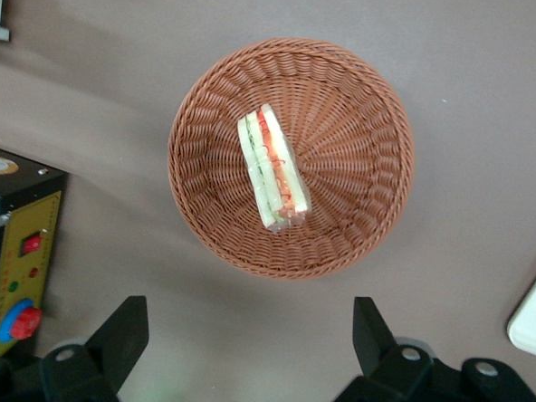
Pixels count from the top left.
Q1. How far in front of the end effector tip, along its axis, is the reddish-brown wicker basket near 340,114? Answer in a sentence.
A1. The forward offset of the reddish-brown wicker basket near 340,114 from the gripper's fingertips along the tool axis is 29.7 cm.

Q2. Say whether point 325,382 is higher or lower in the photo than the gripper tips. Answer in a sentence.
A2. Point 325,382 is lower in the photo.

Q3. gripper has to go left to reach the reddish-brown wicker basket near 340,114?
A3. no

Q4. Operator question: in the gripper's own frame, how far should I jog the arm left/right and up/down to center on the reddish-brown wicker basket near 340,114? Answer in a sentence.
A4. The alignment correction needed for the reddish-brown wicker basket near 340,114 in gripper coordinates is 9.1 cm to the right and 9.8 cm up.

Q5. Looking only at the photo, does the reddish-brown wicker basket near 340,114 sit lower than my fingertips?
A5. No.

